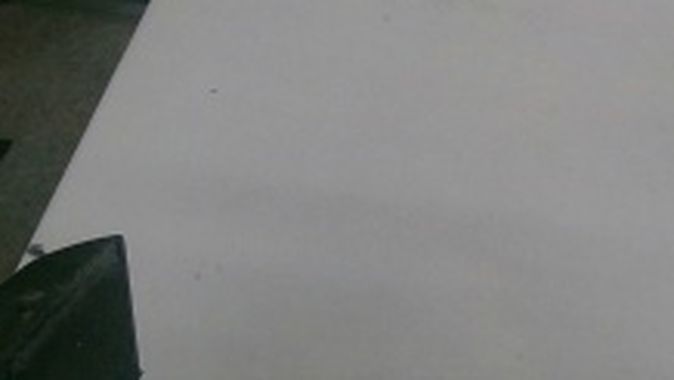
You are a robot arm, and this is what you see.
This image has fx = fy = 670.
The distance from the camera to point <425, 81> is 227 millimeters.
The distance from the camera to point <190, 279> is 168 millimeters.
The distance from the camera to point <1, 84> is 1186 millimeters.
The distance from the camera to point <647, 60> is 248 millimeters.
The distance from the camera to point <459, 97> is 223 millimeters.
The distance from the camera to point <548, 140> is 214 millimeters.
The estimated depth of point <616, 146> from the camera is 215 millimeters.
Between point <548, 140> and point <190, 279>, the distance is 120 millimeters.
